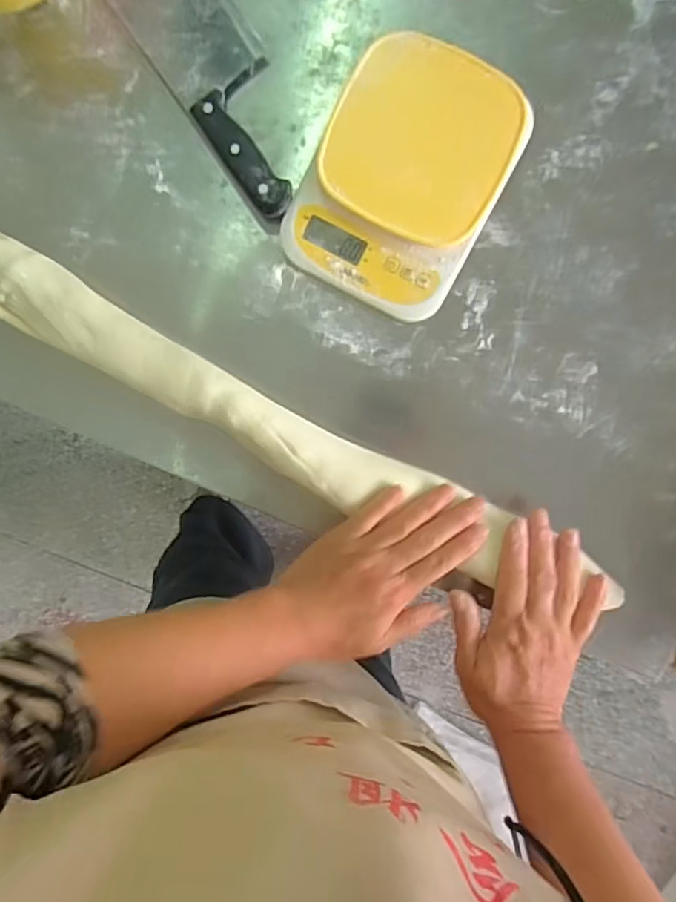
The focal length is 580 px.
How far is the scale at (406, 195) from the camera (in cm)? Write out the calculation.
Opposite edges: (470, 53), (345, 293)
Physical span ~ 21.9 cm
Span in pixels = sqrt((470 - 345)**2 + (293 - 53)**2) = 271 px
Depth = focal length * physical span / span in pixels = 580 * 21.9 / 271 = 46.9 cm
